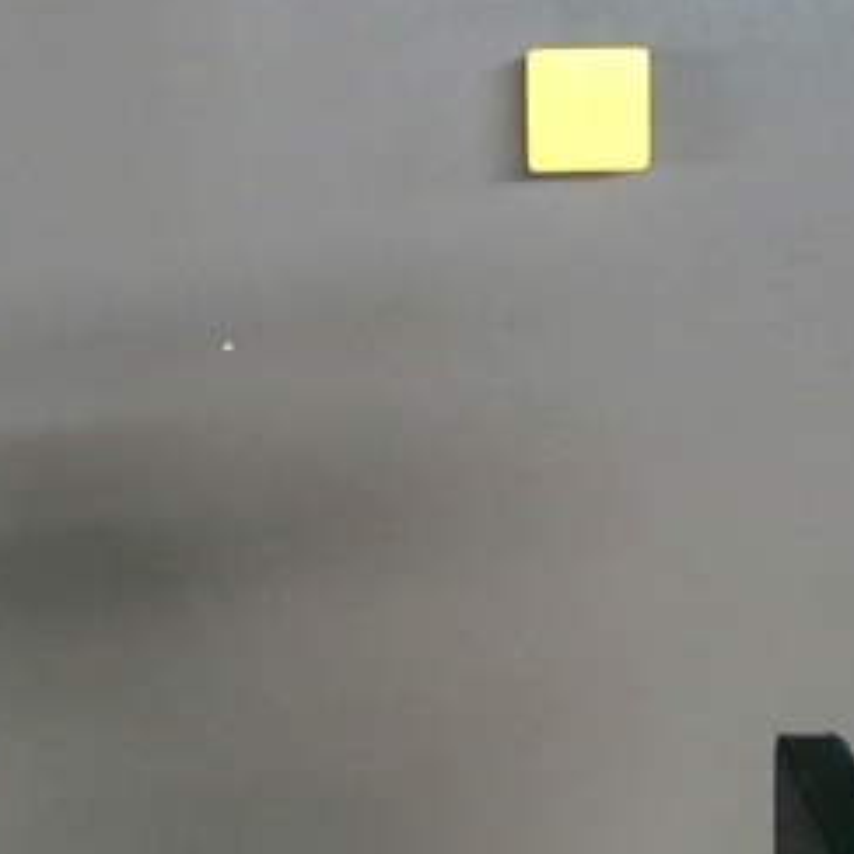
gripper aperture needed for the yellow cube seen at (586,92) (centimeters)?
5.0 cm
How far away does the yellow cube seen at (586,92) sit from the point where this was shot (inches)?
21.9 in
